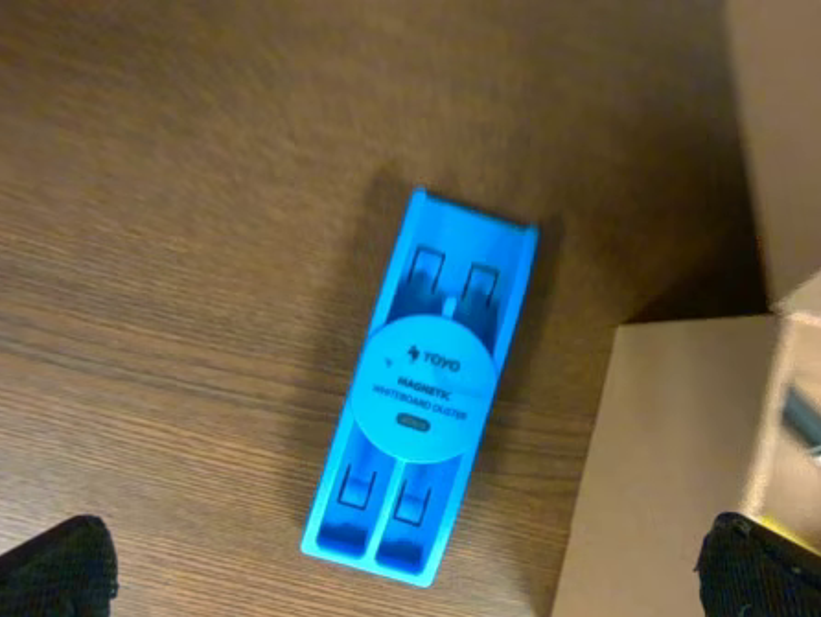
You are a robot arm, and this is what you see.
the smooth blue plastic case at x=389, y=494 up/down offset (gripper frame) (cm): down: 8.7
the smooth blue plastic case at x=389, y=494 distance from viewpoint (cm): 23.3
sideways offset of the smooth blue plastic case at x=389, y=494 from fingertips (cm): left: 0.9
